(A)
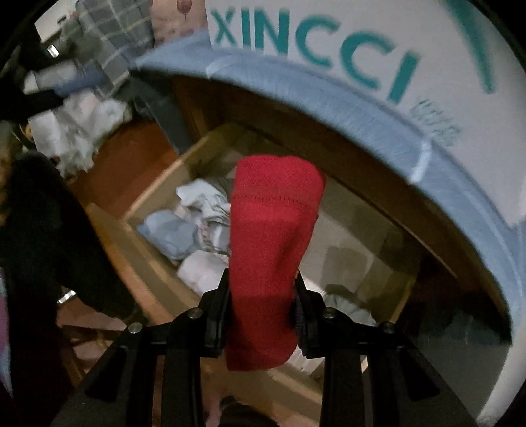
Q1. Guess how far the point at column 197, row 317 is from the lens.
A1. 3.0 inches

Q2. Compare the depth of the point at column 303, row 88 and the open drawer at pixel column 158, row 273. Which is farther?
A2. the open drawer at pixel column 158, row 273

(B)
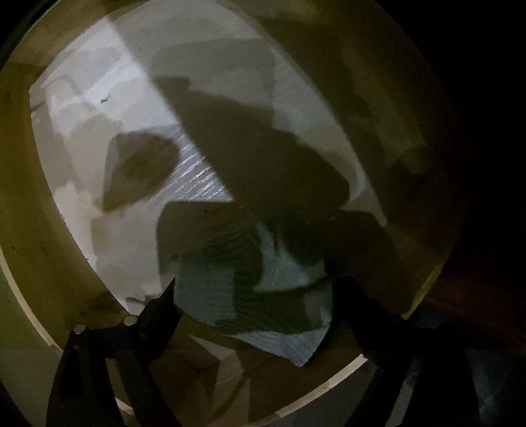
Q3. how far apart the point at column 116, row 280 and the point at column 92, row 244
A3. 1.2 inches

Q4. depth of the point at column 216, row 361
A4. 5.7 inches

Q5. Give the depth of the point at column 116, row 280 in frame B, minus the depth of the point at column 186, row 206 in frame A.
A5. -7.3 inches

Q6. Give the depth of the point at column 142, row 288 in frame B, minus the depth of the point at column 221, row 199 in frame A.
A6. -6.1 inches

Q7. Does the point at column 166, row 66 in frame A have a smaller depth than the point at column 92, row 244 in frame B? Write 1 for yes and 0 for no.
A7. 0

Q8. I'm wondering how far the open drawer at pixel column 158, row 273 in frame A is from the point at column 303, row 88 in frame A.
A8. 8.5 inches

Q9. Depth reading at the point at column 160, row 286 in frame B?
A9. 4.7 inches

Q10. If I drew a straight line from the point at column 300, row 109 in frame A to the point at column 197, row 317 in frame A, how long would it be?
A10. 4.3 inches

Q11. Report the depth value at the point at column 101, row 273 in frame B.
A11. 4.3 inches

